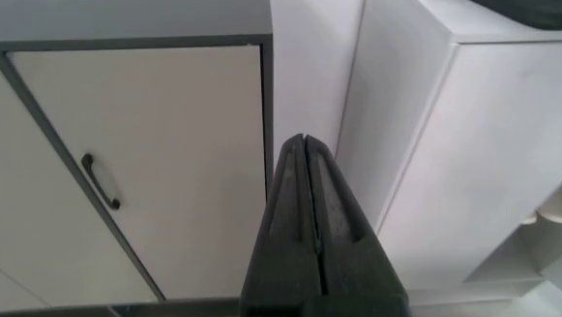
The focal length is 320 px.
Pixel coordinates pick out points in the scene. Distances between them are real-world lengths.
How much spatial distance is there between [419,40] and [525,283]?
884 mm

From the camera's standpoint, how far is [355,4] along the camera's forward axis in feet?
2.010

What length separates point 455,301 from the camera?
0.901 metres

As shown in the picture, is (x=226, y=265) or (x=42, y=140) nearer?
(x=42, y=140)

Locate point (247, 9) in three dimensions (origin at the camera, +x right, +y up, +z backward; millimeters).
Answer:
(-43, 190, -403)

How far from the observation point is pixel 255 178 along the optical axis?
48.7 centimetres

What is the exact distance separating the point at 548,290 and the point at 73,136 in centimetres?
125.3

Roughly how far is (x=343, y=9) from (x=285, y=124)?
0.969 ft

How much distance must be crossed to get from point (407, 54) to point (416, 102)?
2.87 inches

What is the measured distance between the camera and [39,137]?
0.395 metres

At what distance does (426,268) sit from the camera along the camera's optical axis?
2.444ft

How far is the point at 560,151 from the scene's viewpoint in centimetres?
48.2

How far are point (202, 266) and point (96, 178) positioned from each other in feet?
0.981

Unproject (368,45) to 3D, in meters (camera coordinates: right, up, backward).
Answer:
(0.165, 0.215, -0.602)

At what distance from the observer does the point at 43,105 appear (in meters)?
0.368

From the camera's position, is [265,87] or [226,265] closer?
[265,87]

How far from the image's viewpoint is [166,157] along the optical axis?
1.447 feet

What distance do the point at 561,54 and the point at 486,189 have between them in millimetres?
245

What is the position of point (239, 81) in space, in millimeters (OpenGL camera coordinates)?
(-49, 89, -372)

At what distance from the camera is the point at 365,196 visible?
0.658 meters

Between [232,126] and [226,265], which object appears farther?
[226,265]
